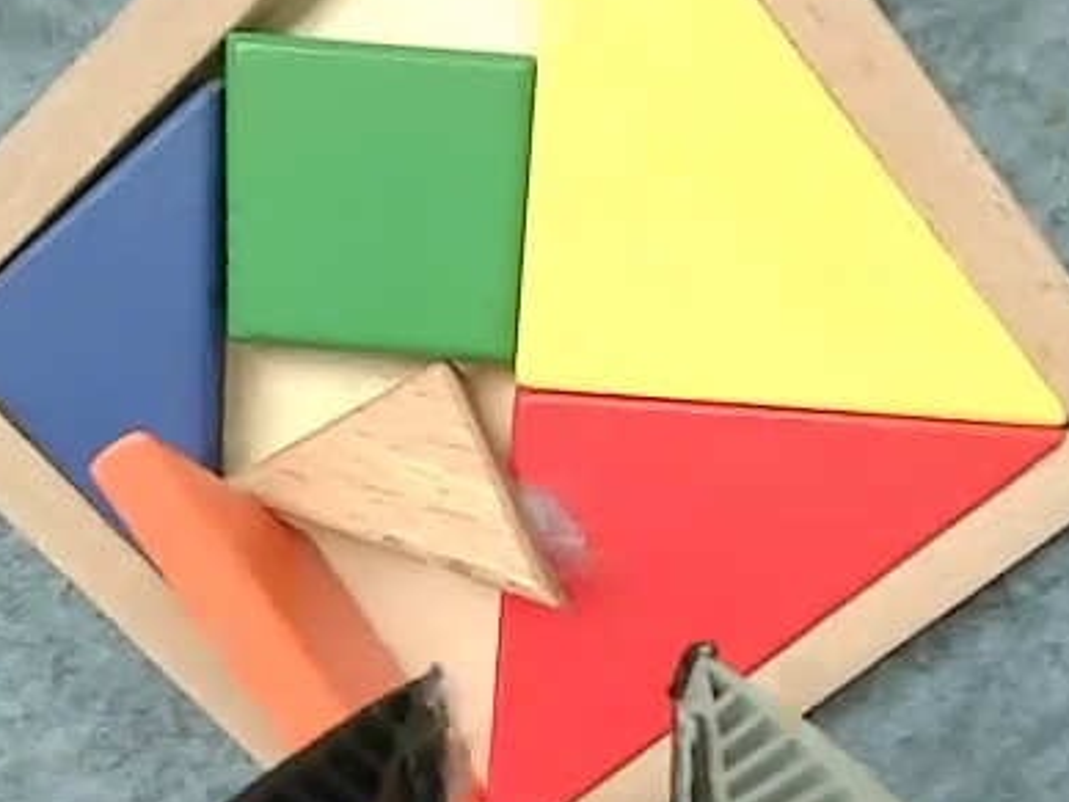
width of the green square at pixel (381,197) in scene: 3.5 centimetres
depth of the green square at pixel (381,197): 14.7 centimetres
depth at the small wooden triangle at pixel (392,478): 15.7 centimetres
